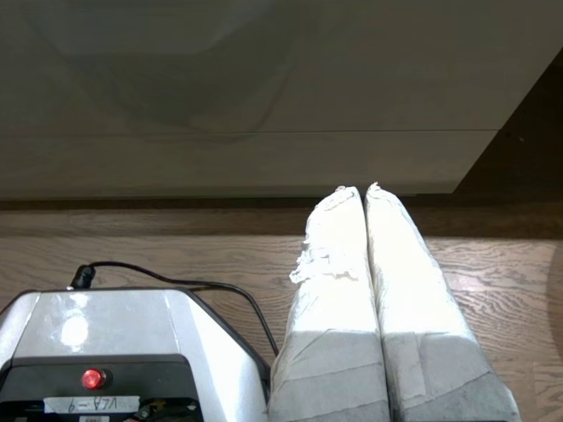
Operator: So how far away from us is the spot at (527, 192) in this picture?
Robot: 0.855 metres
Operator: Between the spot at (228, 258) and the spot at (302, 46), how far is it?
Robot: 0.552 metres
Operator: Looking at this photo, what's the depth of the spot at (228, 258)?
Robot: 0.904 metres
